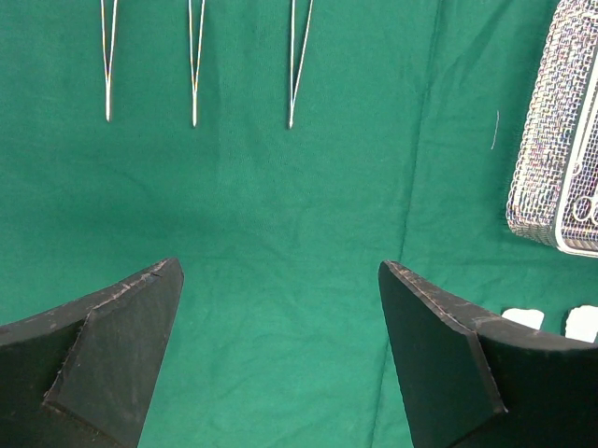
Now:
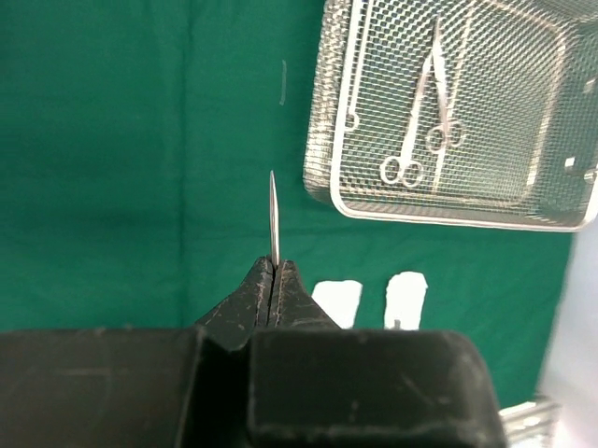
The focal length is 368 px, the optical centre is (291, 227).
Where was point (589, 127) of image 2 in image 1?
out of view
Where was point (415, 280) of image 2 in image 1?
[593, 314]
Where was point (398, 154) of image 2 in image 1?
[589, 193]
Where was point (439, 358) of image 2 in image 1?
on the gripper
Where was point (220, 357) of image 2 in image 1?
on the gripper
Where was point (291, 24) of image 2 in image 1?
[508, 80]
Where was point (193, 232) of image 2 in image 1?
[409, 258]
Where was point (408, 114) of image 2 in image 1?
out of view
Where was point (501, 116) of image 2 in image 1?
out of view
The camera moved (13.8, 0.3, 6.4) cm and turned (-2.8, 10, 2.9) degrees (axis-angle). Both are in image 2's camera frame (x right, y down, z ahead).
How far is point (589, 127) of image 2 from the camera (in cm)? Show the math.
Same point in image 1: out of view, so can't triangulate
Depth ≈ 42.1 cm
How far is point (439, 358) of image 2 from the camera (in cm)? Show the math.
Same point in image 1: it moves with the camera, so can't triangulate
Depth ≈ 3.2 cm
